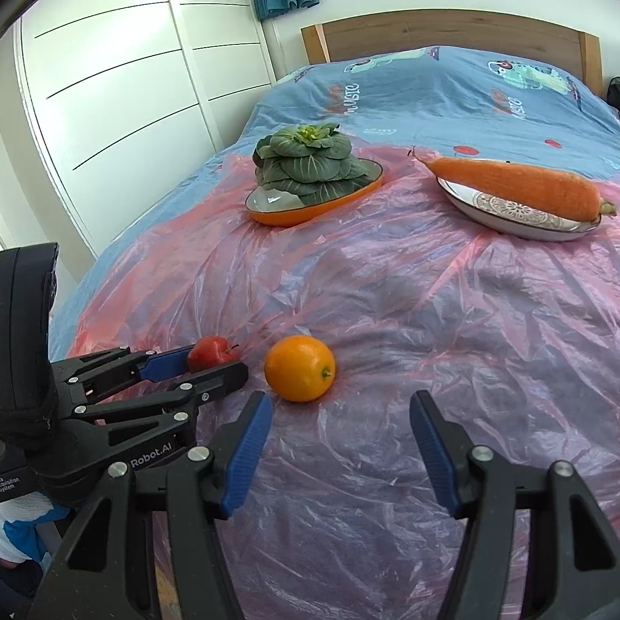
The real width of the orange at column 299, row 366 is roughly 3.9 centimetres.
The distance from the carrot at column 564, row 194 to the pink plastic sheet at column 553, row 349 is 17.9 centimetres.
The camera sees the carrot at column 564, row 194 at a depth of 19.8 centimetres.
